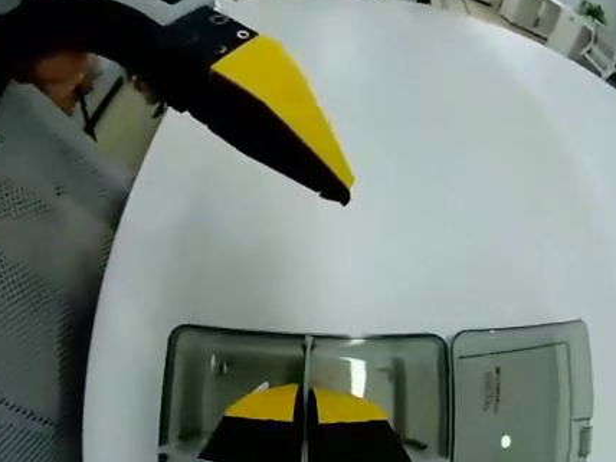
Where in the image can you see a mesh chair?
(32,274)

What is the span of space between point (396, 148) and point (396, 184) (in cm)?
3.9

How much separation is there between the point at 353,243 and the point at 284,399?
114mm

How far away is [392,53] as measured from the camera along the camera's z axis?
0.319m

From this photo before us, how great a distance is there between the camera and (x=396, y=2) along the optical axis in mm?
457

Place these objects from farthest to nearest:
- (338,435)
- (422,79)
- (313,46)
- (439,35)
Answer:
(439,35) → (313,46) → (422,79) → (338,435)

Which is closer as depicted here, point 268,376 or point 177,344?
point 177,344

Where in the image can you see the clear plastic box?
[186, 382]

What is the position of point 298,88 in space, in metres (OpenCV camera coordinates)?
(-0.002, -0.037, 0.073)

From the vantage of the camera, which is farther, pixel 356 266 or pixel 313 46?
pixel 313 46

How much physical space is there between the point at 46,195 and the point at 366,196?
0.743 feet

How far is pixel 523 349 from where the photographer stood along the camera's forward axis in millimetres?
127

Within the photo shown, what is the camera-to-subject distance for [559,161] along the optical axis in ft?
0.798

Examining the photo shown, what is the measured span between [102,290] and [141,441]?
101 millimetres

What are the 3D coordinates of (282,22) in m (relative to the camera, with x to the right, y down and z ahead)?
(-0.036, -0.304, 0.366)

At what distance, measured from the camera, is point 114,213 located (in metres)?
0.203

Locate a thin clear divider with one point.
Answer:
[307,361]

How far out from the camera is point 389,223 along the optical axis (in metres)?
0.195

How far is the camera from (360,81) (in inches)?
11.02

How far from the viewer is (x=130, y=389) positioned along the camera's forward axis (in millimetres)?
137
